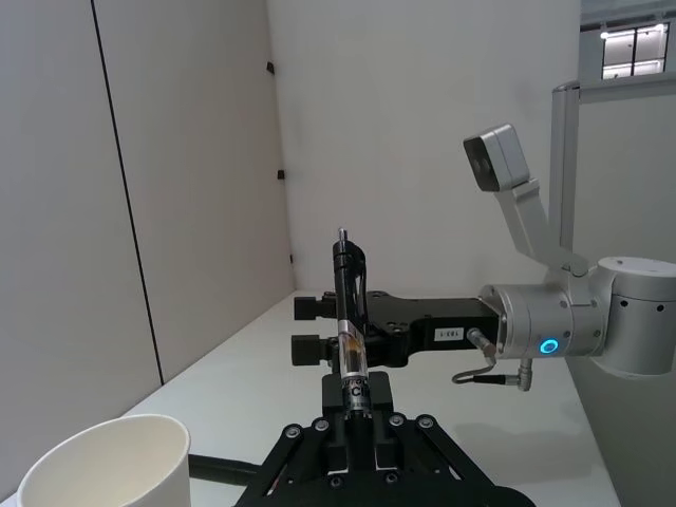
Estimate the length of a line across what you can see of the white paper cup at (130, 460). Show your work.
True span: about 8.5 cm
Edge pixels: (38, 460), (187, 460)
Span in the image = 187 - 38 = 149 px
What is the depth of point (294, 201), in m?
0.881
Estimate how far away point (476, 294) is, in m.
0.816
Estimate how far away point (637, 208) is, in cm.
73.6
